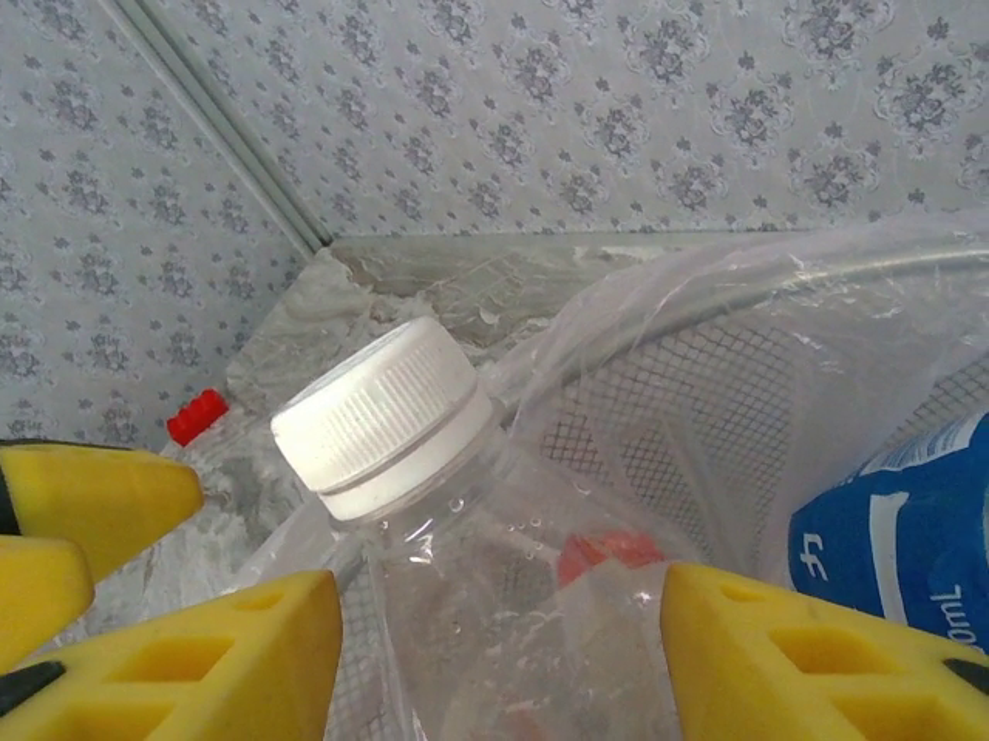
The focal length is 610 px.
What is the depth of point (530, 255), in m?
0.622
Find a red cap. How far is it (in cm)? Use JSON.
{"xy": [207, 408], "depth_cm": 66.1}
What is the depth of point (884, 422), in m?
0.123
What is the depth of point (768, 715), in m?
0.060
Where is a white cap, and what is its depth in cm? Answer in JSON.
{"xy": [387, 420], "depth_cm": 8.7}
